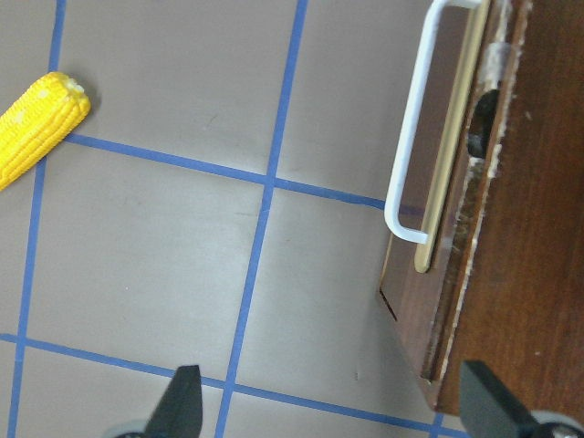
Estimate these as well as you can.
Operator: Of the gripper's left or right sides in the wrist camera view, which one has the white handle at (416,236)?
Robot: Right
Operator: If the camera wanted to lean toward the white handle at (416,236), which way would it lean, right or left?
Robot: Right
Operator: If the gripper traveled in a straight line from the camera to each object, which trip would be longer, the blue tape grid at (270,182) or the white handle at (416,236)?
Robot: The blue tape grid
